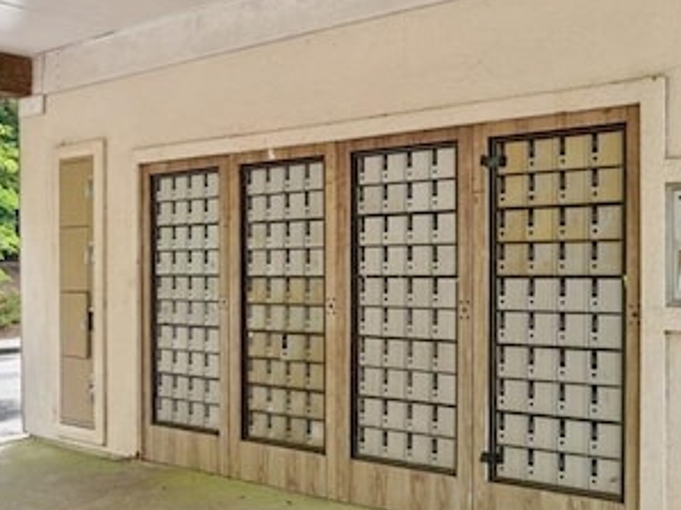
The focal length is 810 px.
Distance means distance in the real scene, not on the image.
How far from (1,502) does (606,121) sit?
4.00m

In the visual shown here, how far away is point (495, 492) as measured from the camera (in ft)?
13.5

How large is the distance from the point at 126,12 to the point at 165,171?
3.60 feet

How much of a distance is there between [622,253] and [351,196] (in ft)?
5.16

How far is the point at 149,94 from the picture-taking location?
18.7 ft

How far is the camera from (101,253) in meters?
6.07

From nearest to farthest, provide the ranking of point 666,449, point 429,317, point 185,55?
point 666,449
point 429,317
point 185,55

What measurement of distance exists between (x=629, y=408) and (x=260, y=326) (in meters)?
2.33

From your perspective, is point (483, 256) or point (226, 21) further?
point (226, 21)

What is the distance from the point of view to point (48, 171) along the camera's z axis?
6.47 m

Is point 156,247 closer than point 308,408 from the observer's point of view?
No

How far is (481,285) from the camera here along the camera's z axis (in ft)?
13.8

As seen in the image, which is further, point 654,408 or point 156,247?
point 156,247

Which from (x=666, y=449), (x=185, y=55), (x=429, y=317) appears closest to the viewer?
(x=666, y=449)

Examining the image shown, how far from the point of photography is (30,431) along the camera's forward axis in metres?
6.73

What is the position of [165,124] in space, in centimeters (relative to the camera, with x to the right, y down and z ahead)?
(-123, -91, 561)

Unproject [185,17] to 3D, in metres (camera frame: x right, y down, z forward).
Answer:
(-1.05, -1.60, 5.42)

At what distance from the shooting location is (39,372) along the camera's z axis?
262 inches

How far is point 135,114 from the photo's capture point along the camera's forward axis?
5.81 meters

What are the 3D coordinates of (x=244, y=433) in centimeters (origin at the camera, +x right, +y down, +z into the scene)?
(-62, 115, 519)

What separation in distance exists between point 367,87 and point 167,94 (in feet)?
5.56

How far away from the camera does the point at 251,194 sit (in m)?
5.21

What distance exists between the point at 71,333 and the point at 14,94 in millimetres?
2012
